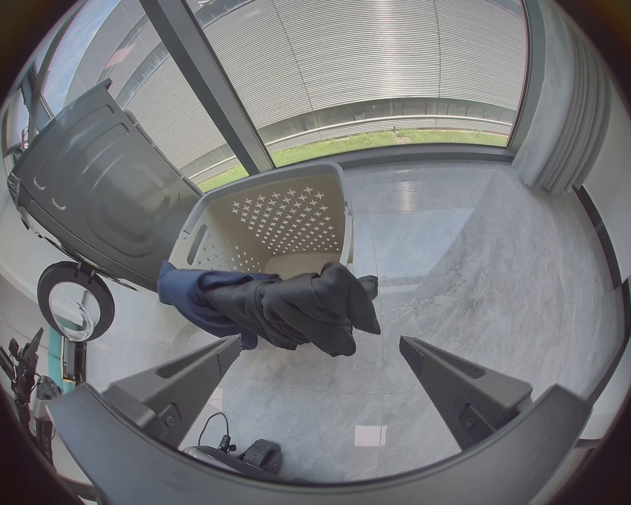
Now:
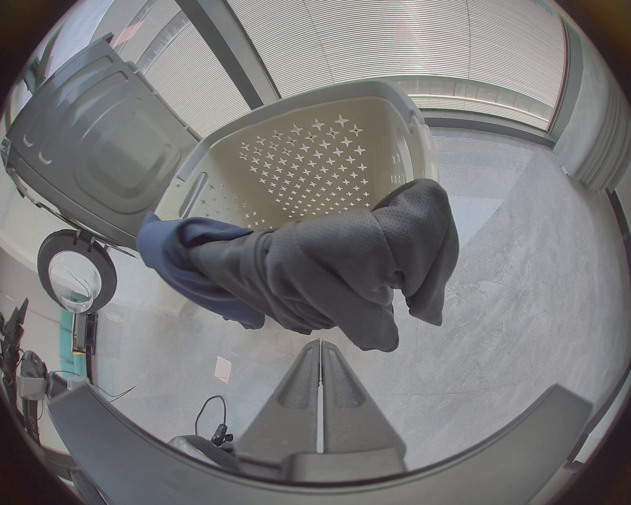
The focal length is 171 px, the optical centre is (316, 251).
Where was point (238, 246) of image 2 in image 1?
[243, 292]
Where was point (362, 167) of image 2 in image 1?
[327, 218]
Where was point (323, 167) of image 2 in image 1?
[297, 219]
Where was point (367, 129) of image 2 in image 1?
[328, 194]
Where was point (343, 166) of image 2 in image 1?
[313, 218]
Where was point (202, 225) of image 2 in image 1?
[214, 275]
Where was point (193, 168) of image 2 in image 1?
[195, 222]
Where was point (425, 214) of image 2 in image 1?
[334, 282]
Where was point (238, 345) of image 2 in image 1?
[235, 365]
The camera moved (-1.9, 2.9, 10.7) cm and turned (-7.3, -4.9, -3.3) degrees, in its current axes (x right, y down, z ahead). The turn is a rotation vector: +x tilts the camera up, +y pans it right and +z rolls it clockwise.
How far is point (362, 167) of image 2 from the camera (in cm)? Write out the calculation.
Same point in image 1: (327, 218)
Lens distortion: too large to triangulate
Depth ≈ 30.1 cm
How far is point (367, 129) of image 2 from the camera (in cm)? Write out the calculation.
Same point in image 1: (328, 194)
Lens distortion: too large to triangulate
Depth ≈ 22.4 cm
